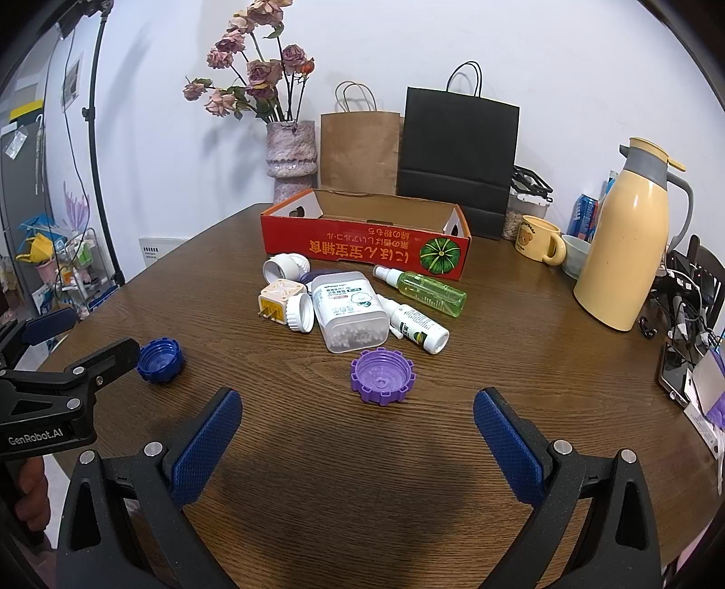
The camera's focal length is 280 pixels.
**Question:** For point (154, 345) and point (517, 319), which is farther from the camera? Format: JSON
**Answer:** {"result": "point (517, 319)"}

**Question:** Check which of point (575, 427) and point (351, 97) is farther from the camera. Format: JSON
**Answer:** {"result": "point (351, 97)"}

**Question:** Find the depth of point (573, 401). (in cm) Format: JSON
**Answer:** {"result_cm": 21.2}

